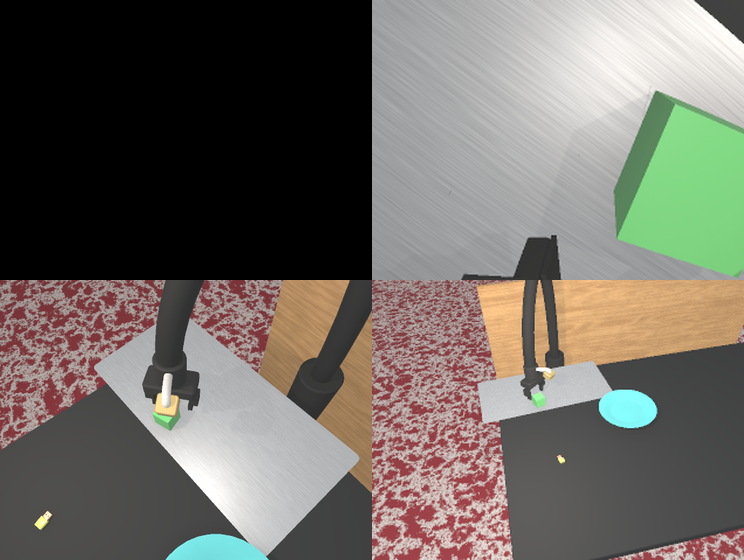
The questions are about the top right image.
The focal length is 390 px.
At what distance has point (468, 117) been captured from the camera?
13.5 cm

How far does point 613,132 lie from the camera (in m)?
0.130

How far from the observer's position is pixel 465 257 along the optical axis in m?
0.148

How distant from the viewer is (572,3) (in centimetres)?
12.3

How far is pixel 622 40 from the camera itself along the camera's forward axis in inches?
4.85

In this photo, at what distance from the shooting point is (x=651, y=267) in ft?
0.457

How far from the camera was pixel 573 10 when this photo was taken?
4.84 inches
